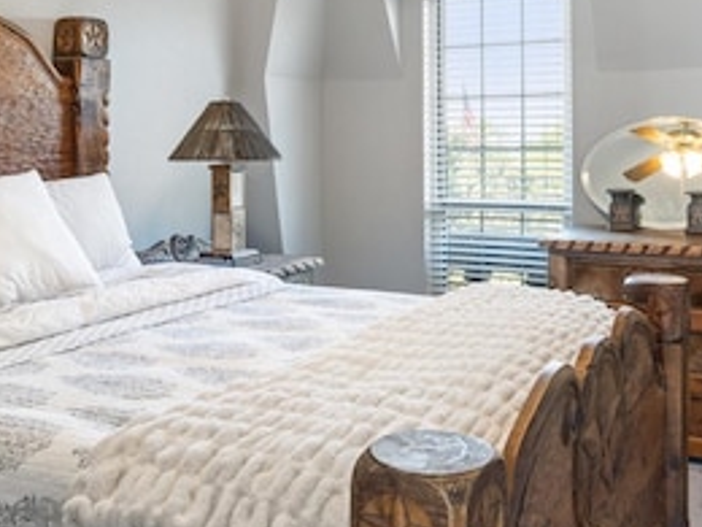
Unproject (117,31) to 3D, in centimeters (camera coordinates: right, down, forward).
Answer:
(-94, -94, 350)

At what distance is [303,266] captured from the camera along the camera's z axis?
370cm

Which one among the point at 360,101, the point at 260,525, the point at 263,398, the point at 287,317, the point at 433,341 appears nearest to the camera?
the point at 260,525

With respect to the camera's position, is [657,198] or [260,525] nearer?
[260,525]

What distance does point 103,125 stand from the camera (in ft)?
11.0

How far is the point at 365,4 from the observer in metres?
4.28

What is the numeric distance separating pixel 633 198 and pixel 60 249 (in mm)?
2353

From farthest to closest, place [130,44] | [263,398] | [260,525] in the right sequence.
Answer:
[130,44] > [263,398] > [260,525]

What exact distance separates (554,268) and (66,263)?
1.92 m

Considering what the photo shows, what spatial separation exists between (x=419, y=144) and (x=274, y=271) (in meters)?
1.28

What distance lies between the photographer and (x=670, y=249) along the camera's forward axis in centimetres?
333

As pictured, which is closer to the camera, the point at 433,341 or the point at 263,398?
the point at 263,398

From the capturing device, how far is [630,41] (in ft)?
12.3

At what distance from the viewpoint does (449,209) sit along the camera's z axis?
4.47 meters

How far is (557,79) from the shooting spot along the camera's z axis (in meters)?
4.08

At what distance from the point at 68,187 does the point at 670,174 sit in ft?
8.06

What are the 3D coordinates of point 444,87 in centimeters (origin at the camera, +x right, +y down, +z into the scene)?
(47, -89, 437)

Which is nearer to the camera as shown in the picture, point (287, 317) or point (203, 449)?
point (203, 449)

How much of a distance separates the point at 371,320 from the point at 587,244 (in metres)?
1.40

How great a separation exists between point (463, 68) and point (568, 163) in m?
0.71

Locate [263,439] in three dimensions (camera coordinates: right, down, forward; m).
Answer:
(-0.13, 0.25, 1.33)

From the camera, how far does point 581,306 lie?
7.33ft

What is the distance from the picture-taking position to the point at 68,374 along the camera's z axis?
6.32ft
